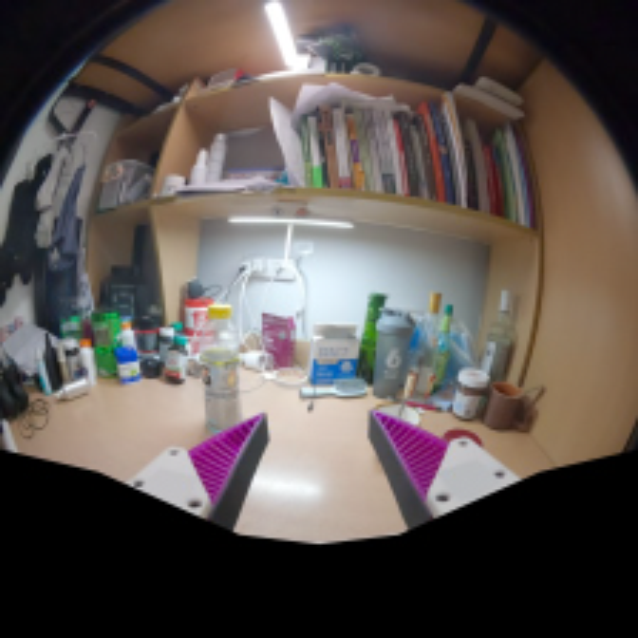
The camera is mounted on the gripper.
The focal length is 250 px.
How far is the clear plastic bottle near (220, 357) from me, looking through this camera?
The depth is 14.4 in.
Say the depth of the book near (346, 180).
18.8 in or so.
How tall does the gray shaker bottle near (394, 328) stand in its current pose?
Its top is 8.3 in up.
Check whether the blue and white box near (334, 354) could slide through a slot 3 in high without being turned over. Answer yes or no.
no
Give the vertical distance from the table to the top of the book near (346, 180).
It reaches 27.7 in.
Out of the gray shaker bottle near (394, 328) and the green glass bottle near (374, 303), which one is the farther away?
the green glass bottle
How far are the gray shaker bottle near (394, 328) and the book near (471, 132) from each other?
Best guess: 22.1 in.
